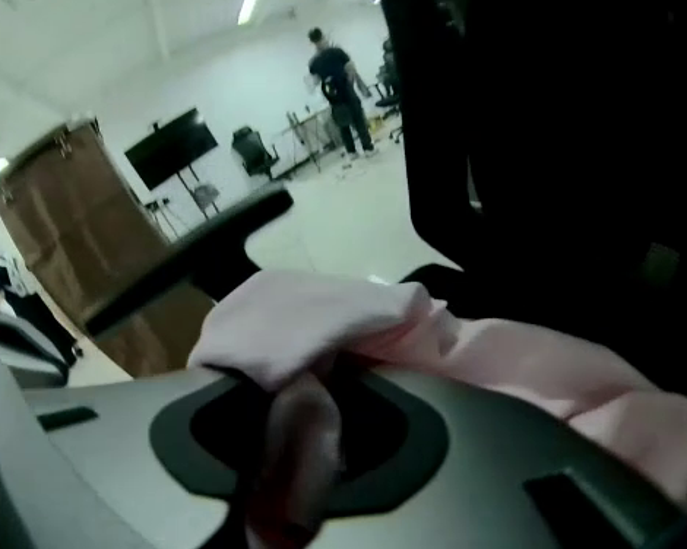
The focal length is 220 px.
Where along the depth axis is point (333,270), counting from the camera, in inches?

46.0

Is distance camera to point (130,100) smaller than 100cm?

No

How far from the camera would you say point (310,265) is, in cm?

129.3

